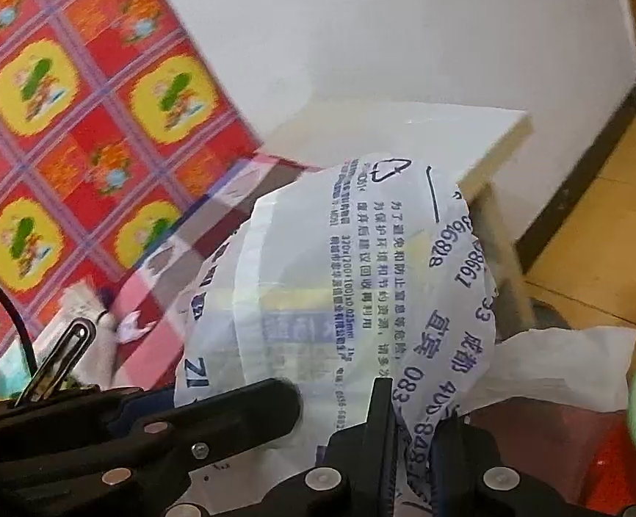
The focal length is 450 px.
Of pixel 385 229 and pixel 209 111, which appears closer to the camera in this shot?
pixel 385 229

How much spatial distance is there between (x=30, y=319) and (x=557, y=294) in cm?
116.8

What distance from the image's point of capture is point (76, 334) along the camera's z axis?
0.17 m

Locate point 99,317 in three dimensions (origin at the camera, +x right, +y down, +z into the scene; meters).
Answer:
(-0.272, 0.068, 0.508)

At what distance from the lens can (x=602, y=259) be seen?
3.465 feet

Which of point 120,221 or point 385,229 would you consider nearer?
point 385,229

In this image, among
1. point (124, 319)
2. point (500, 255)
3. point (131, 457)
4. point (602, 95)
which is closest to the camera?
point (131, 457)

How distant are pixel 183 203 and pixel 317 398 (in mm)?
564

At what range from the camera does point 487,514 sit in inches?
2.74

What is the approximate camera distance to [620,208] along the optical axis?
1.13 metres

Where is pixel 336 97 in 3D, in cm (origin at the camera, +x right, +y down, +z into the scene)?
(2.4, -27.1, 73.1)

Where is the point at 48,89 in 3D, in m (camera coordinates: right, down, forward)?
(-0.369, -0.218, 0.494)

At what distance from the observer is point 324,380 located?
136mm

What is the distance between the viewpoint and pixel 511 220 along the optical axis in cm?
108.6

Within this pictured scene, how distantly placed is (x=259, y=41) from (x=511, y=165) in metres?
0.70

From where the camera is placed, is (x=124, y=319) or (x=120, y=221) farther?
(x=120, y=221)

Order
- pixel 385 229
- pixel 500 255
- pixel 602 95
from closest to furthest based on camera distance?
pixel 385 229 → pixel 500 255 → pixel 602 95

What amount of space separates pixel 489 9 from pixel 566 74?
38.8 cm

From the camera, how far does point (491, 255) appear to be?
47.7 centimetres

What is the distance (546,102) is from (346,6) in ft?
2.18

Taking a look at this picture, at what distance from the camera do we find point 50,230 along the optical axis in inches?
21.68

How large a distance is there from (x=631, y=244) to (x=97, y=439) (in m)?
1.30

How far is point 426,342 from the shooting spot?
112 millimetres
